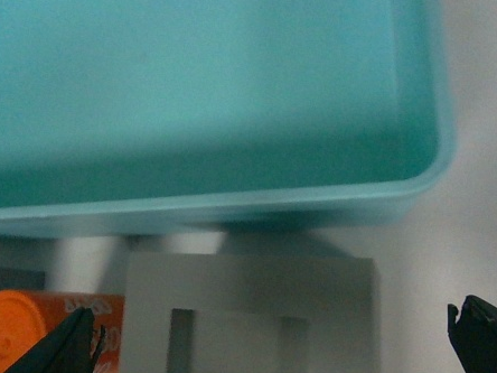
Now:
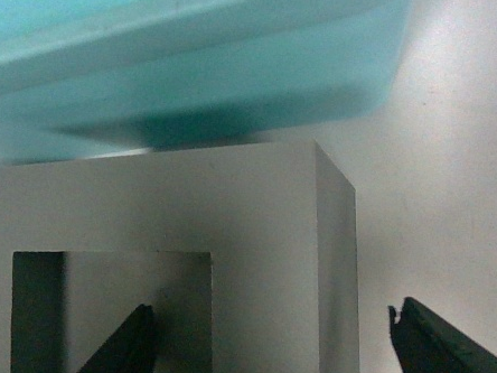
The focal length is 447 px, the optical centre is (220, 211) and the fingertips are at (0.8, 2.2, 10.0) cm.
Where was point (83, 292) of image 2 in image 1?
[207, 337]
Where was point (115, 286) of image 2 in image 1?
[231, 334]
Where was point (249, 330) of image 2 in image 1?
[333, 369]
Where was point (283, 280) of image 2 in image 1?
[355, 340]
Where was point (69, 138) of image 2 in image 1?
[181, 227]
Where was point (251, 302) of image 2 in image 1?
[335, 351]
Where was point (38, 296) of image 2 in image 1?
[180, 337]
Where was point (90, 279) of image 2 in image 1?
[212, 329]
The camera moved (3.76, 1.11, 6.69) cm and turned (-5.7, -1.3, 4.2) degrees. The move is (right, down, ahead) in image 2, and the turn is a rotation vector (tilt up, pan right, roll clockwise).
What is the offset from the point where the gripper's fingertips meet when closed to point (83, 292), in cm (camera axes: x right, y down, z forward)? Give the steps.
Match in image 1: (207, 337)
Lens distortion: small
Corrected for the turn = (207, 337) rotated by (5.7, 1.3, -4.2) degrees = (225, 290)
Disparity in x = 225 - 83 = 142 px
Pixels from centre = 225 - 220 = 5 px
Depth = (focal length * move right - pixels from centre * move ahead) / disparity = (447 * 3.76 - 5 * 6.69) / 142 = (1680.72 - 33.45) / 142 = 1647.27 / 142 = 11.6 cm
Right of the camera = (x - centre x) * depth / focal length = (83 - 220) * 11.6 / 447 = -3.6 cm
Down from the camera = (y - centre y) * depth / focal length = (292 - 211) * 11.6 / 447 = 2.1 cm
Offset = (right, down, depth) - fingertips = (-3.6, 2.1, 11.6) - (0.8, 2.2, 10.0) = (-4.4, -0.1, 1.6) cm
Would the fingertips close on that exact spot? maybe
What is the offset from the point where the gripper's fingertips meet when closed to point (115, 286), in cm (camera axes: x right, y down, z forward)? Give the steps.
Match in image 1: (231, 334)
Lens distortion: small
Corrected for the turn = (231, 334) rotated by (5.7, 1.3, -4.2) degrees = (248, 286)
Disparity in x = 248 - 115 = 133 px
Pixels from centre = 248 - 220 = 28 px
Depth = (focal length * move right - pixels from centre * move ahead) / disparity = (447 * 3.76 - 28 * 6.69) / 133 = (1680.72 - 187.32) / 133 = 1493.4 / 133 = 11.2 cm
Right of the camera = (x - centre x) * depth / focal length = (115 - 220) * 11.2 / 447 = -2.6 cm
Down from the camera = (y - centre y) * depth / focal length = (286 - 211) * 11.2 / 447 = 1.9 cm
Offset = (right, down, depth) - fingertips = (-2.6, 1.9, 11.2) - (0.8, 2.2, 10.0) = (-3.4, -0.3, 1.2) cm
Would the fingertips close on that exact spot? maybe
